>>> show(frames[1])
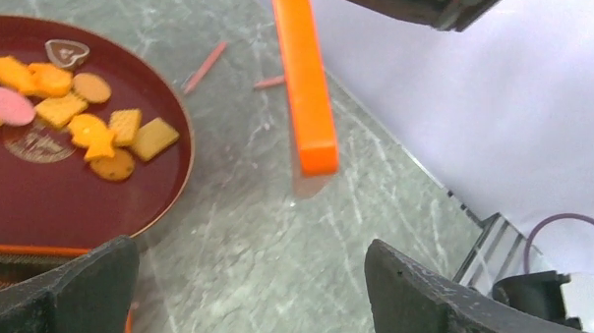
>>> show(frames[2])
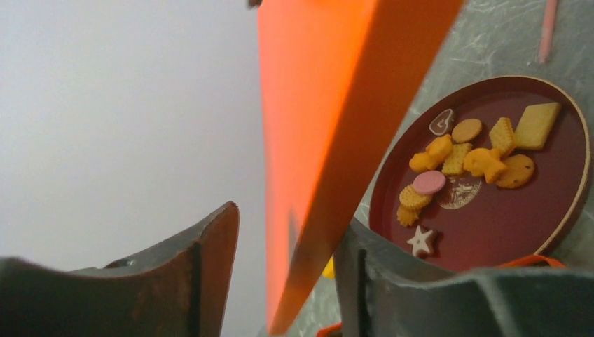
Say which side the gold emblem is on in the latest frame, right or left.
right
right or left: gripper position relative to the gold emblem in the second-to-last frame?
right
